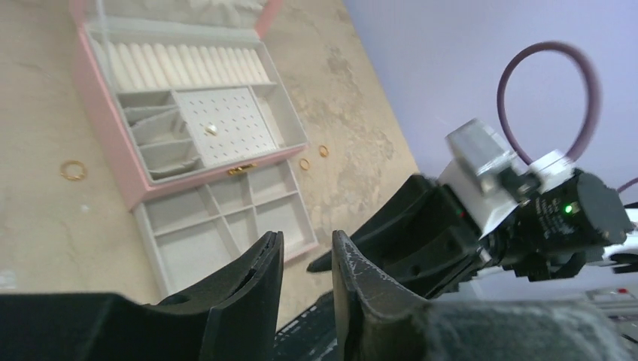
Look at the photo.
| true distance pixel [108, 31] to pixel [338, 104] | 44.2 cm |
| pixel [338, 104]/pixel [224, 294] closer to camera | Pixel [224, 294] |
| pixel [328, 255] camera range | 26.9 cm |
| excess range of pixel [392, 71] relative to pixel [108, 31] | 51.4 cm |
